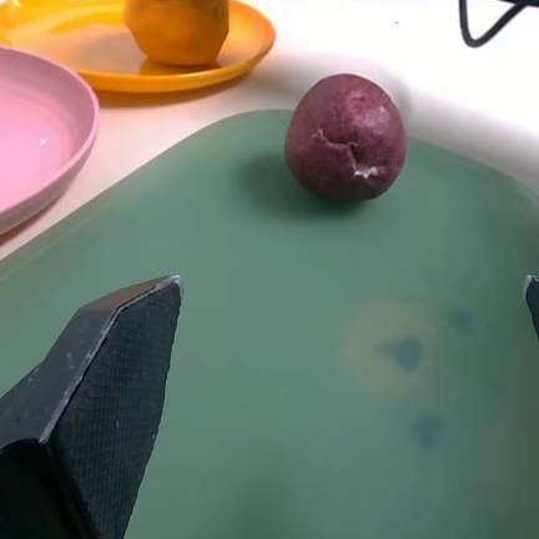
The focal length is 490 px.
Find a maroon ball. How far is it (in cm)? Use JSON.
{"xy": [346, 136], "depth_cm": 21.8}
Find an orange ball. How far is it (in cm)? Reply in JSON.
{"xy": [177, 24], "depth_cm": 31.9}
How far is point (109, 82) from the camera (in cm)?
30.0
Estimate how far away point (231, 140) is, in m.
0.292
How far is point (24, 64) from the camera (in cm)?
29.5
